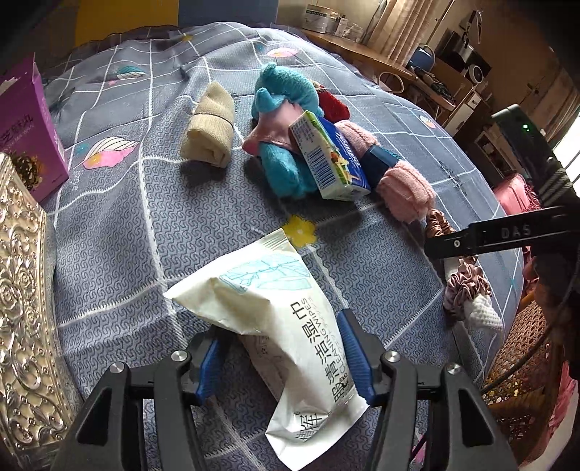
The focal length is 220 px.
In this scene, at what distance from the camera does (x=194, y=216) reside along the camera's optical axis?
0.15 meters

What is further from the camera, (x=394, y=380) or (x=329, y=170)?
(x=329, y=170)

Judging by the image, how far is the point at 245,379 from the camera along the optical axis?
110 mm

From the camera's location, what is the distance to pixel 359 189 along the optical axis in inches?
6.29

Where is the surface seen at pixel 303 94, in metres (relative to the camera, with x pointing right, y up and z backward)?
(0.018, 0.155, -0.177)

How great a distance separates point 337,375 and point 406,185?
169 mm

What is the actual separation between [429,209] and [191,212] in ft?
0.68

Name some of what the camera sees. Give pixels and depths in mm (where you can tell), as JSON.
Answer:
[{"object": "banded pink towel roll", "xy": [406, 188], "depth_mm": 176}, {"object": "grey checked bedspread", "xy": [120, 217], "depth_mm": 127}, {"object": "silver embossed box", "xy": [22, 308]}, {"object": "beige roll", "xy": [210, 127], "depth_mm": 154}, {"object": "red plush", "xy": [334, 105], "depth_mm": 237}, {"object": "Tempo tissue pack", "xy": [334, 159], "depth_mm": 147}]

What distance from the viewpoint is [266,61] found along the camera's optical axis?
0.30 metres

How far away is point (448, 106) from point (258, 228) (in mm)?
1748

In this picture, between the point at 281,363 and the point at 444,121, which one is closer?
the point at 281,363

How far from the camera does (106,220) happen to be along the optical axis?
0.418 ft

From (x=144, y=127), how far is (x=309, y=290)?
244 millimetres

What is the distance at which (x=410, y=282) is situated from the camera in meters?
0.17

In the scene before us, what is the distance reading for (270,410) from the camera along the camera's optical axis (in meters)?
0.10

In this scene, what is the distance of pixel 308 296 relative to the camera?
95 mm

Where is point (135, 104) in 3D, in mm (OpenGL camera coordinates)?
(-200, 199, -198)

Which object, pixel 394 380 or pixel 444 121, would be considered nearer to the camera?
pixel 394 380
